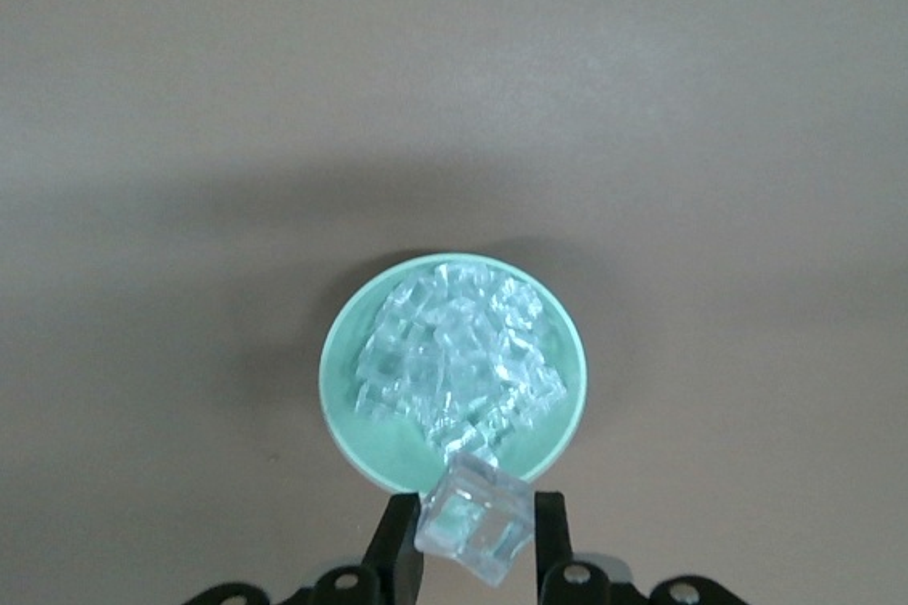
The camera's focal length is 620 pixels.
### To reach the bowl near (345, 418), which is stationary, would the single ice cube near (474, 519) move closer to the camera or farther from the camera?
farther

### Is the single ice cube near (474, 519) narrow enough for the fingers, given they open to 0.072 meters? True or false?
true

